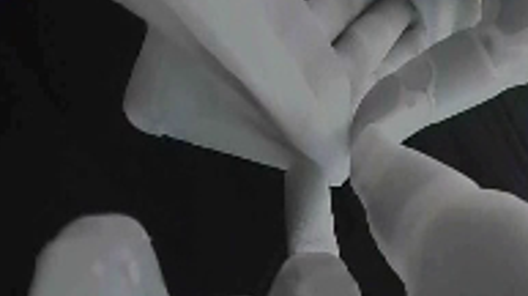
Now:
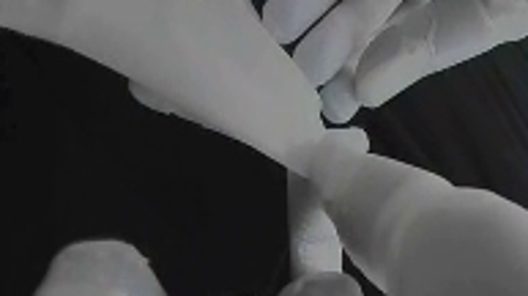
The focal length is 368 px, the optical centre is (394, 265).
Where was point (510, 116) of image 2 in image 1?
[506, 133]
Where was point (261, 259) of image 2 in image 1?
[249, 270]
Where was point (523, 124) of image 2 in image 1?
[520, 141]
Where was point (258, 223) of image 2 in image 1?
[247, 233]
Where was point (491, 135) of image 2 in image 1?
[486, 152]
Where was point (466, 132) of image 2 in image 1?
[462, 148]
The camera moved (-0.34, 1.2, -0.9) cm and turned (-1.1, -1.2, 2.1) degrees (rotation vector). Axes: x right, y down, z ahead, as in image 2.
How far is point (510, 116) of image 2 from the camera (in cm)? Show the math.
In image 1: (506, 133)
Lens distortion: too large to triangulate
Depth ≈ 146.2 cm
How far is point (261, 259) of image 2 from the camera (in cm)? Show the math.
In image 1: (249, 270)
Lens distortion: too large to triangulate
Depth ≈ 57.1 cm
